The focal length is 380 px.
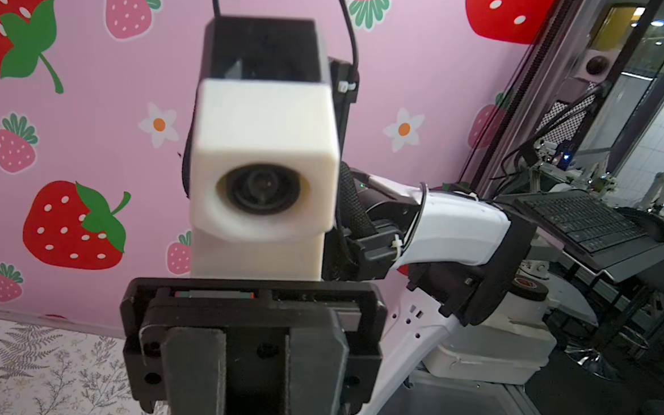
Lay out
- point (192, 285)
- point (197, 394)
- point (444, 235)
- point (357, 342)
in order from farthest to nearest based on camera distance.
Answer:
1. point (444, 235)
2. point (357, 342)
3. point (192, 285)
4. point (197, 394)

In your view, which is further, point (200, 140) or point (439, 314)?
point (439, 314)

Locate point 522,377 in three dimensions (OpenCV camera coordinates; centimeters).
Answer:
(40.0, 34.7, 86.4)

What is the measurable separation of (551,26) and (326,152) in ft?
2.081

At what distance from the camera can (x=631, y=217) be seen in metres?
0.822

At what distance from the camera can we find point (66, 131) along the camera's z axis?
536mm

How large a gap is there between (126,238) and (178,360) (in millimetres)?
601

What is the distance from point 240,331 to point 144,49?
52.5 centimetres

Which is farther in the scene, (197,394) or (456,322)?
(456,322)

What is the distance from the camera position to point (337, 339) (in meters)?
0.124

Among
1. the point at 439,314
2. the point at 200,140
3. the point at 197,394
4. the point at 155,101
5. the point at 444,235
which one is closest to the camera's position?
the point at 200,140

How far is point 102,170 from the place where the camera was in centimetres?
56.7

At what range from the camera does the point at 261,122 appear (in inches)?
3.06

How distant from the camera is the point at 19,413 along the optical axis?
0.435m

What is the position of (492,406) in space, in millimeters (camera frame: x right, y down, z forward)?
(312, 373, 782)

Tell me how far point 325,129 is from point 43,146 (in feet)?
2.107

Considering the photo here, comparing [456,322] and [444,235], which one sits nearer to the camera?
[444,235]

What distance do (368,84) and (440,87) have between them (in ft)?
0.348

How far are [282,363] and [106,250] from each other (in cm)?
63.0

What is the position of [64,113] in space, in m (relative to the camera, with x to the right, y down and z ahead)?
(-0.400, -0.134, 0.528)

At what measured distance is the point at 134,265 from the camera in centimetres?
63.5

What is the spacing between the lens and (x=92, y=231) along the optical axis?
0.600 meters

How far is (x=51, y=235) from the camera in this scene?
589 mm
